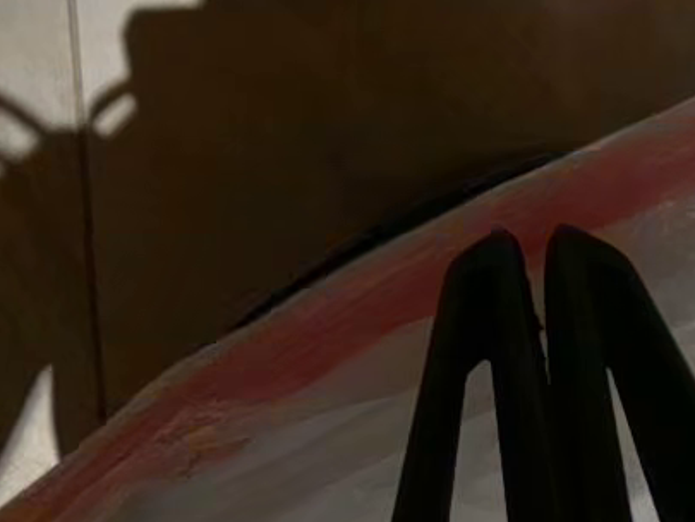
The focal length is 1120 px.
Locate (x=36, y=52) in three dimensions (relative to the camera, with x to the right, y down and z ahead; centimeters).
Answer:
(-11.2, -7.5, 41.8)

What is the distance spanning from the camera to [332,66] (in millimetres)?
413

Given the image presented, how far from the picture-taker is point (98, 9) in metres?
0.415

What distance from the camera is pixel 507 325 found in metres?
0.112

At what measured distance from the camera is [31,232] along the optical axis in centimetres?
43.0

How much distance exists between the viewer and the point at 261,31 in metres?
0.413

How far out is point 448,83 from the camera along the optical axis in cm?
41.2

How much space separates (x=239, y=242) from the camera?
0.426 m

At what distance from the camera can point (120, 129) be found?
421 mm

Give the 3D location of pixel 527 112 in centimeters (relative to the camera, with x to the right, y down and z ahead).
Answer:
(6.7, -5.5, 41.3)

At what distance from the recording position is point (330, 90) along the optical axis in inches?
16.33

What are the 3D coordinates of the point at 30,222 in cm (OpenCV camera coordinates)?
(-11.8, -1.4, 42.9)
